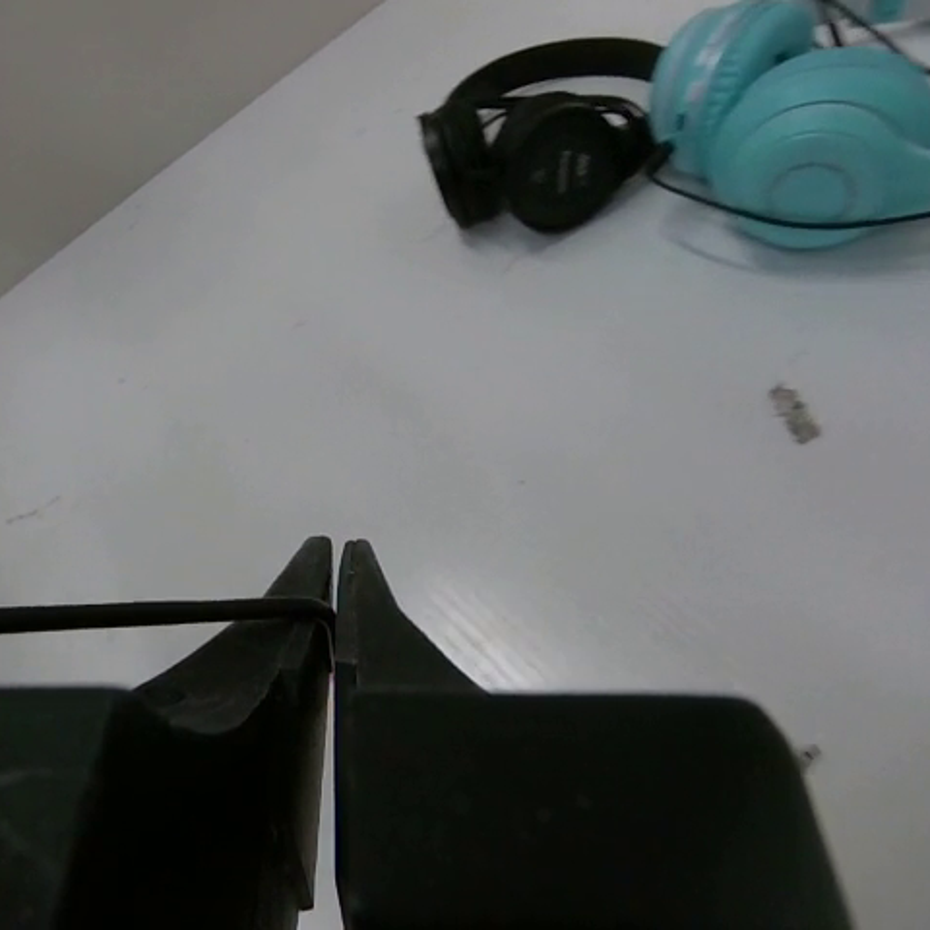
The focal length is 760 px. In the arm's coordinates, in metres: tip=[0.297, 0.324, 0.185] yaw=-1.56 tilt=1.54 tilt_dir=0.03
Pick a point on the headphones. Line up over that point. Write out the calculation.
Headphones: at (564, 154)
Spot straight below the gripper: (533, 782)
Offset right in the image ≈ 0.065 m
Offset up in the image ≈ 0.292 m
Image right, in the arm's axes = (cos(yaw), sin(yaw)) = (cos(-1.56), sin(-1.56)) = (0.011, -1.000)
Image up, in the arm's axes = (-sin(yaw), cos(yaw)) = (1.000, 0.011)
Move = offset right × image right + offset up × image up = 0.065 × (0.011, -1.000) + 0.292 × (1.000, 0.011) = (0.293, -0.062) m
New position = tip + move = (0.297, 0.324) + (0.293, -0.062) = (0.590, 0.262) m
Length of the move = √(0.293² + (-0.062)²) = 0.299 m
Lined up before the move (within 0.02 m)? 0.299 ≥ 0.02, so no
